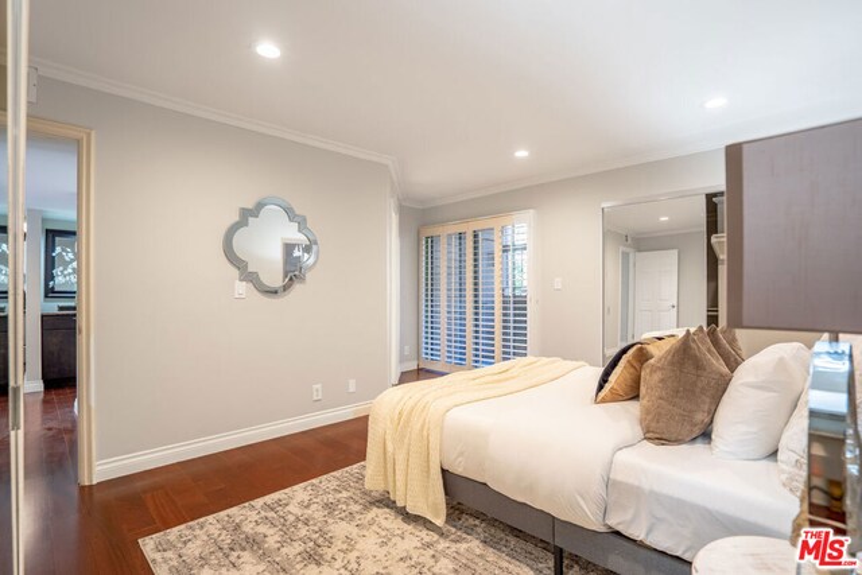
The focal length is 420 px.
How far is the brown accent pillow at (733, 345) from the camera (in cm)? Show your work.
Edges: (724, 326), (742, 360)
Actual size ≈ 19.4 cm
Apparent size = √((742 - 724)² + (360 - 326)²) = 38 px
Depth = focal length × actual size / apparent size = 420 × 19.4 / 38 = 214.4 cm
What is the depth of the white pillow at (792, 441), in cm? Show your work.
Edges: (803, 389), (799, 497)
Actual size ≈ 33.0 cm
Apparent size = √((803 - 799)² + (497 - 389)²) = 108 px
Depth = focal length × actual size / apparent size = 420 × 33.0 / 108 = 128.3 cm
